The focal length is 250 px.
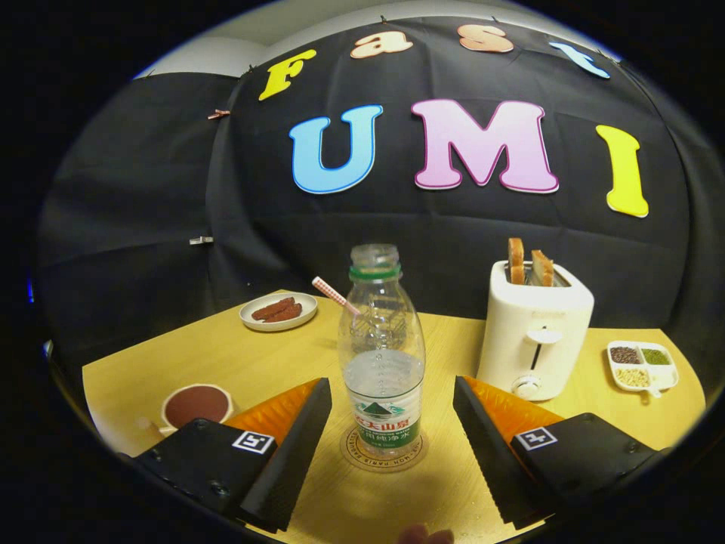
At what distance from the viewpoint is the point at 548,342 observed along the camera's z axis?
0.172 meters

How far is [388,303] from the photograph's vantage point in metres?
0.128

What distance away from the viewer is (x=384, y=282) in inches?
5.09

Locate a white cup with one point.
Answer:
(197,406)

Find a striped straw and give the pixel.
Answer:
(334, 295)

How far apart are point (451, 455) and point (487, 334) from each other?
152 mm

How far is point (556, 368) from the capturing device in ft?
0.586

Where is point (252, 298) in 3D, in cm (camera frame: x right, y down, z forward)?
(-45.7, 12.1, 94.9)

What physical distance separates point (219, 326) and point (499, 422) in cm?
62.5

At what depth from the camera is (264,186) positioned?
77.7 centimetres

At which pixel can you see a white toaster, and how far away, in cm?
(535,332), 18.3 cm

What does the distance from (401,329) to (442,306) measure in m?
0.498

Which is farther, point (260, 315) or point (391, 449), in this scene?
point (260, 315)

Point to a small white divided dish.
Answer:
(641, 367)

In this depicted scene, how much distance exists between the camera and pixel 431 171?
51.8cm

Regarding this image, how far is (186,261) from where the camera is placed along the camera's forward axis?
32.20 inches

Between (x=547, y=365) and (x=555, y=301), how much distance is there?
7.9cm

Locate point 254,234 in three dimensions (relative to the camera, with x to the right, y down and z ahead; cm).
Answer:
(-40.4, -16.1, 85.6)

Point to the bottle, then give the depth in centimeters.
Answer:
(383, 355), 12.5 centimeters

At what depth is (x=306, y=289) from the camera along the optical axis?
806 millimetres

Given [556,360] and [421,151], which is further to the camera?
[421,151]

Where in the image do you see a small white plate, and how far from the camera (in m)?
[256,323], 0.490 m

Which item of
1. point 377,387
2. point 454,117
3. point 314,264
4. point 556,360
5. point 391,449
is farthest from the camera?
point 314,264
